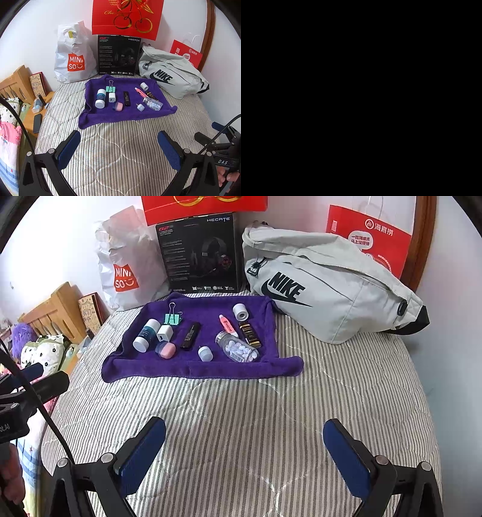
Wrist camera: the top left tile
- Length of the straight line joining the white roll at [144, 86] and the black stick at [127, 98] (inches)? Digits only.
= 4.7
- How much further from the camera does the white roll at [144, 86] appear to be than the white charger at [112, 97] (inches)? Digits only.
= 2.7
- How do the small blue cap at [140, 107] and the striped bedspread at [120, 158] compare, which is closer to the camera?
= striped bedspread
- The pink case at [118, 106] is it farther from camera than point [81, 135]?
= yep
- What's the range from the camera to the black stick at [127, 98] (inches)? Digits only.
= 15.0
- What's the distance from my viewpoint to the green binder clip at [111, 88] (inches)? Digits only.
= 16.1
